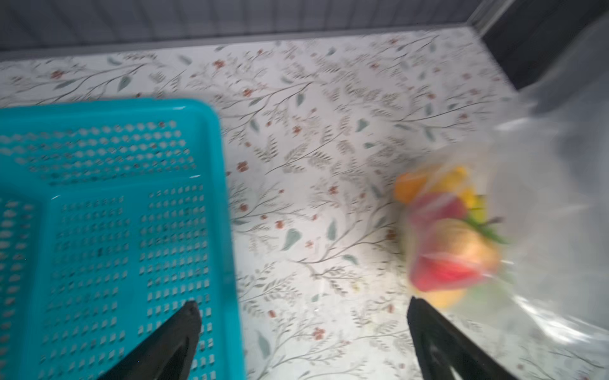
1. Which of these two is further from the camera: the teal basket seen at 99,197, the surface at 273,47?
The surface at 273,47.
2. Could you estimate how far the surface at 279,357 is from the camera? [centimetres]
25.2 centimetres.
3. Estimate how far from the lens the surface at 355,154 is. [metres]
0.359 metres.
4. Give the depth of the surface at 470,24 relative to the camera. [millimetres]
563 millimetres.
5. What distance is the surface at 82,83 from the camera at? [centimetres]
33.1 centimetres.
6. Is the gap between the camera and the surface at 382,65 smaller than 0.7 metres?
Yes.
